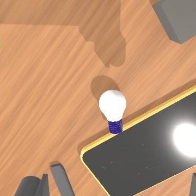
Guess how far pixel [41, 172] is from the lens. 23 cm.
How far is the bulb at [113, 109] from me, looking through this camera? 18 cm.
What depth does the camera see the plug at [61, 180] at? 23 cm.
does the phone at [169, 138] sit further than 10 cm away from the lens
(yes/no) Yes.
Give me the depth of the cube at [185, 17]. 15 cm.
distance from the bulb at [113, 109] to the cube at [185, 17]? 8 cm.
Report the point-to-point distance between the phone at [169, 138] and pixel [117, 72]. 8 cm.
